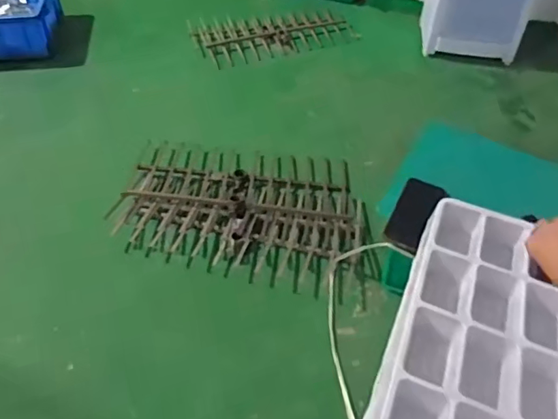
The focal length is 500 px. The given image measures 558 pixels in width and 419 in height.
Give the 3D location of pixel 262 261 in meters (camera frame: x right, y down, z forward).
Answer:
(-0.030, 0.096, 1.032)

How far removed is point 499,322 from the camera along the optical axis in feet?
2.165

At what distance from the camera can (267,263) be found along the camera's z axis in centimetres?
102.9

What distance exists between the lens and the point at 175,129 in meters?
1.281

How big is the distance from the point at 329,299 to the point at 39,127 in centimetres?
92.1

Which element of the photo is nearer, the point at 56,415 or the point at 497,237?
the point at 497,237

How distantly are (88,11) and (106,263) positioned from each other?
41.49 inches

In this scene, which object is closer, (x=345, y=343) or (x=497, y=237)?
(x=497, y=237)

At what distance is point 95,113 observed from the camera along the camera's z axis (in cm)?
139.2

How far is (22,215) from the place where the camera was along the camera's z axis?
111.0 cm

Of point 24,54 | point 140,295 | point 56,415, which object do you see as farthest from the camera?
point 24,54

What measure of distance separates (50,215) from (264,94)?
61.9cm

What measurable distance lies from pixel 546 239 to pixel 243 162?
0.743 meters

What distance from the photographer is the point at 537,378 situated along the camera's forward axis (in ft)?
1.983

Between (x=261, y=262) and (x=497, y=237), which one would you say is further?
(x=261, y=262)

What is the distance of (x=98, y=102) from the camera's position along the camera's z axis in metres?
1.424

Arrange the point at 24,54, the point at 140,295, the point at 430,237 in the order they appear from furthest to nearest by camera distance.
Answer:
1. the point at 24,54
2. the point at 140,295
3. the point at 430,237

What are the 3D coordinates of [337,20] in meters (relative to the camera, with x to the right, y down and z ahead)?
(0.196, -0.630, 1.596)

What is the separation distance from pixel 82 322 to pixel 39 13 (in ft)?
3.033

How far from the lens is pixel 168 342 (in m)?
0.967

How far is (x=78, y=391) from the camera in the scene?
0.909 meters

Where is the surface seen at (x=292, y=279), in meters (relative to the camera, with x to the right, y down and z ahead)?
(0.029, 0.127, 1.003)

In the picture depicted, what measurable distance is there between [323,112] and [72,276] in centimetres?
74.2
